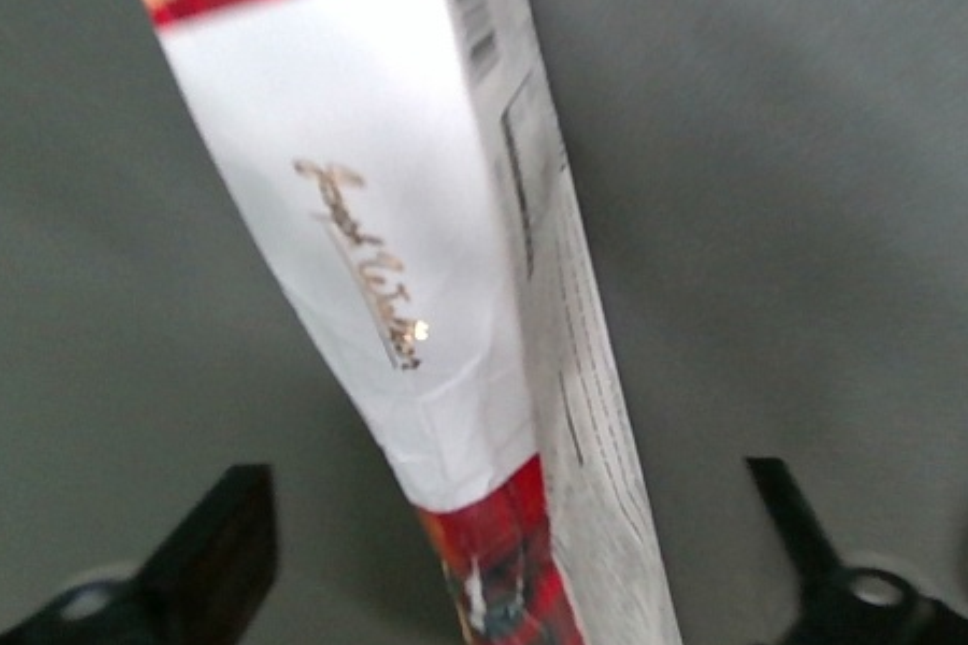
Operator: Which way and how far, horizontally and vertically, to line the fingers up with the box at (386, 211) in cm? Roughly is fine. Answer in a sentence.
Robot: Relative to where the gripper currently aims, the box at (386, 211) lies 1 cm left and 6 cm up.
